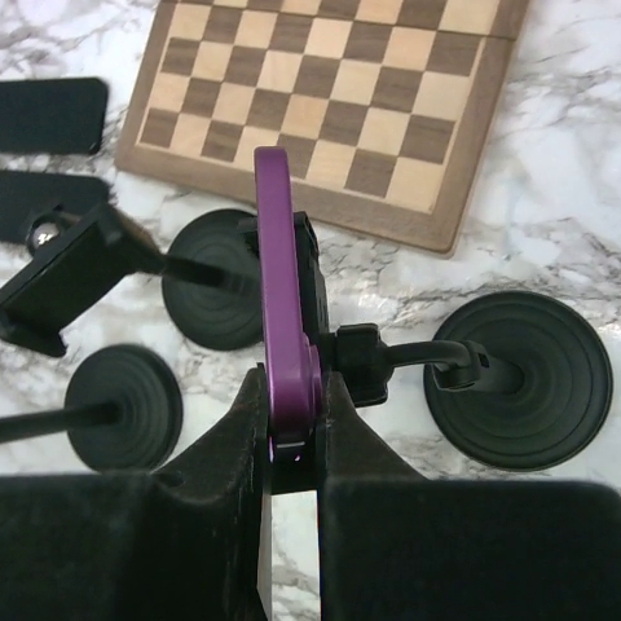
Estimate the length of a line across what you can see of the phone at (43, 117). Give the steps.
Physical span ~ 7.1 cm
Edges: (43, 80), (43, 153)
Apparent span = 153 - 80 = 73 px
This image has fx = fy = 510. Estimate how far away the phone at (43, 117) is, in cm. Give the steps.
Distance = focal length * physical span / apparent span = 510 * 7.1 / 73 = 49.6 cm
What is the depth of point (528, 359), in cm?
31.8
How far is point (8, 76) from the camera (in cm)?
50.5
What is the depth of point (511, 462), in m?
0.316
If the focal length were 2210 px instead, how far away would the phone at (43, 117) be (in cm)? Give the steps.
Distance = focal length * physical span / apparent span = 2210 * 7.1 / 73 = 214.9 cm
